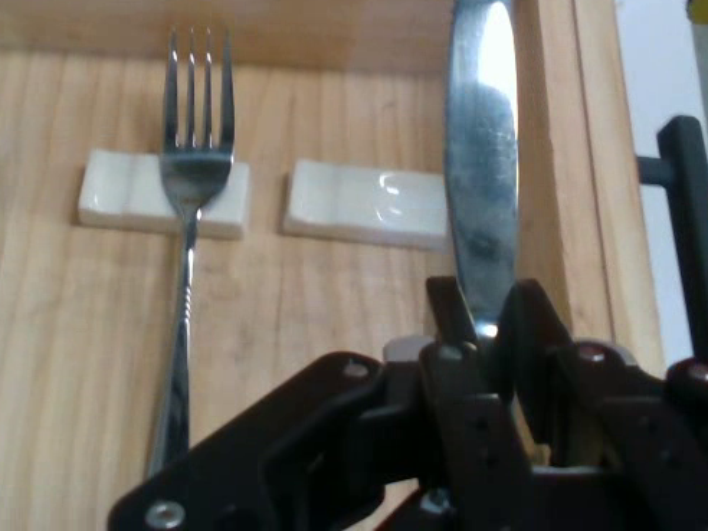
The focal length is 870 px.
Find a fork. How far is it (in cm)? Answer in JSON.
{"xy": [193, 164], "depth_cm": 38.8}
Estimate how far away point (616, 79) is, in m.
0.35
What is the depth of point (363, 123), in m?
0.43
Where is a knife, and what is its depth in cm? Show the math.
Pixel: (481, 120)
Edge pixels: (446, 105), (515, 105)
Size in the image = 515 − 446 = 69 px
Physical size ≈ 1.4 cm
Distance = focal length × physical size / size in the image = 870 × 1.4 / 69 = 17.7 cm
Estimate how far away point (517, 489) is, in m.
0.10
